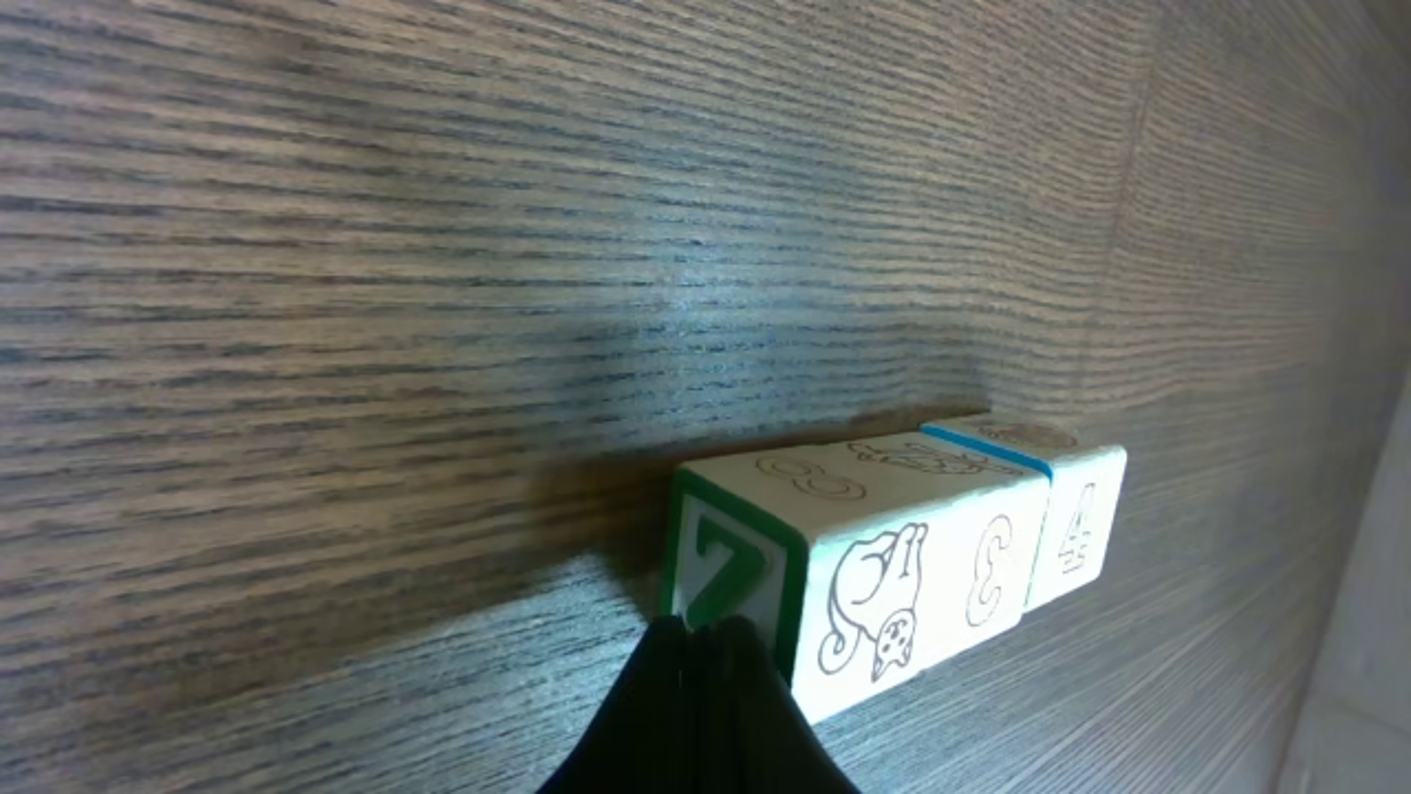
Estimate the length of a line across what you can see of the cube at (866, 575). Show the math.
Real size: about 6.4 cm
Endpoints: (661, 601), (1035, 555)
Size in the image = sqrt((1035 - 661)^2 + (601 - 555)^2) = 377 px
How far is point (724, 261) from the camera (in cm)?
10.8
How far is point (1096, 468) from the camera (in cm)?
13.2
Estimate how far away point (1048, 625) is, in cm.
21.2
